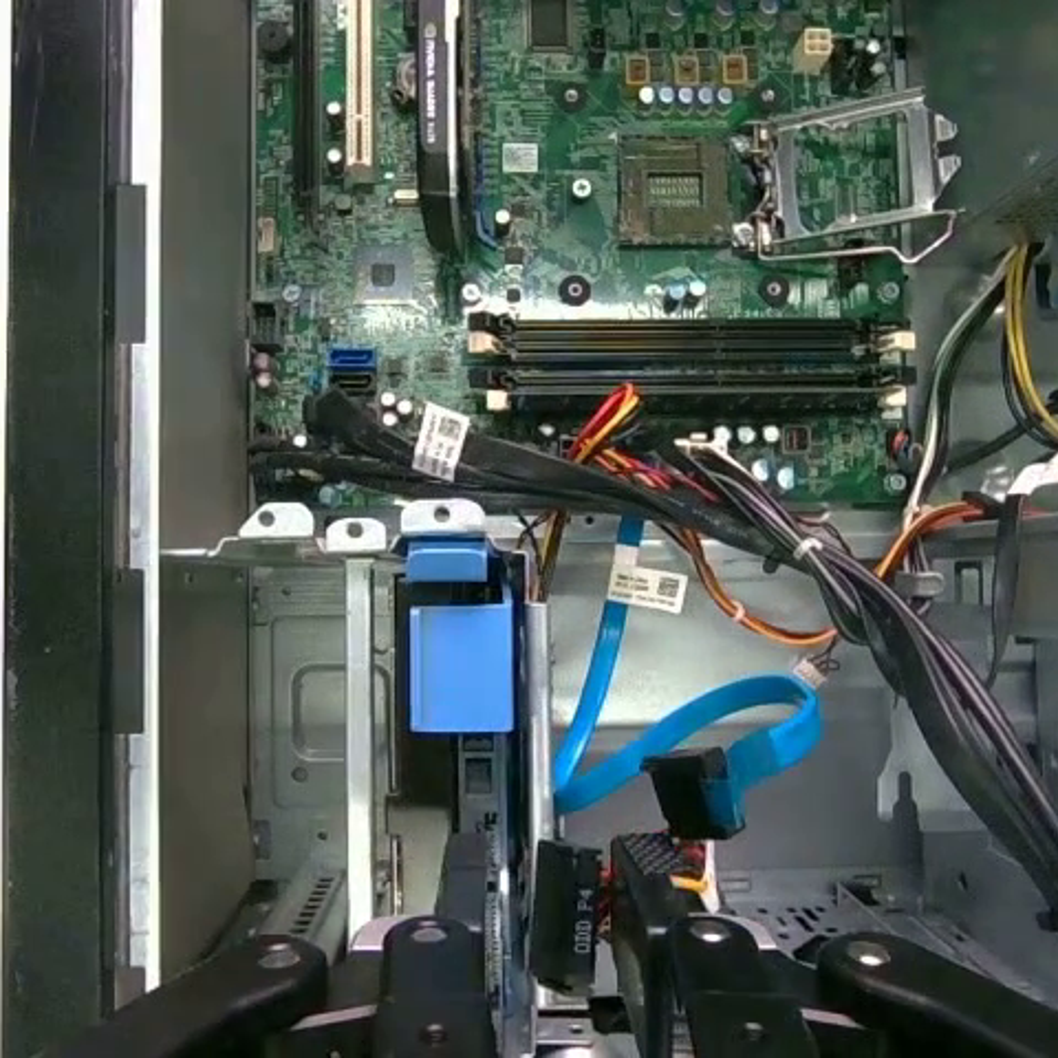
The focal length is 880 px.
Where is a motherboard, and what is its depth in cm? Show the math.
Pixel: (534, 203)
Edges: (254, 252), (898, 252)
Span in pixels = 898 - 254 = 644 px
True span ≈ 23.5 cm
Distance from the camera = focal length · true span / span in pixels = 880 · 23.5 / 644 = 32.1 cm
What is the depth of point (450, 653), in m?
0.182
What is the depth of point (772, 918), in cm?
31.4
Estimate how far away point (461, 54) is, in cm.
26.2
